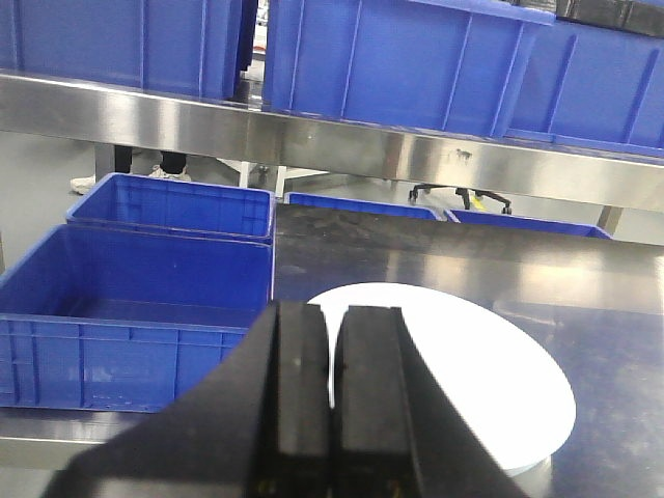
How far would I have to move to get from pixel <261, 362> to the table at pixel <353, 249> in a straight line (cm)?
~44.2 cm
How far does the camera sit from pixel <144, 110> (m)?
Looks like 0.567 m.
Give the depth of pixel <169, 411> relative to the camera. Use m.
Approximately 0.073 m.
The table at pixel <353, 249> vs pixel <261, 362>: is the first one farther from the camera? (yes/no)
yes
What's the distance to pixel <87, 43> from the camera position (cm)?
Estimated at 58.7 cm.
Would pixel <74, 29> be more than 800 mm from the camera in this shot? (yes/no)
no
